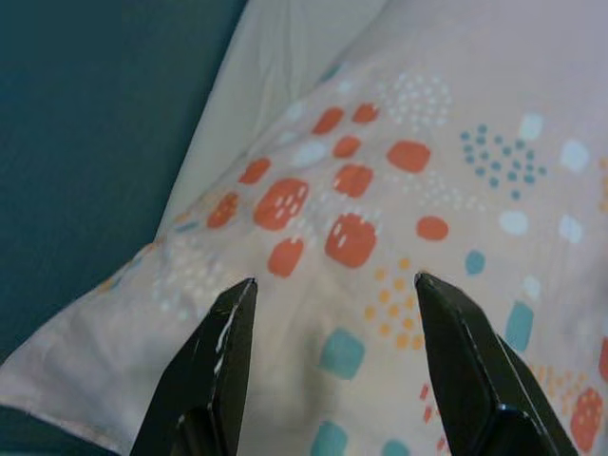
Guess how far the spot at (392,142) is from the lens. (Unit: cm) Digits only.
28.6
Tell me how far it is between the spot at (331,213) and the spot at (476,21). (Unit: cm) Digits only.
24.7
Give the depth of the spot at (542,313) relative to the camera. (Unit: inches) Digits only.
9.1
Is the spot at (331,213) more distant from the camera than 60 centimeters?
no
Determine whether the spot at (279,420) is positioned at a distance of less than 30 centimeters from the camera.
yes
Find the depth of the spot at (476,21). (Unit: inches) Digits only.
13.9
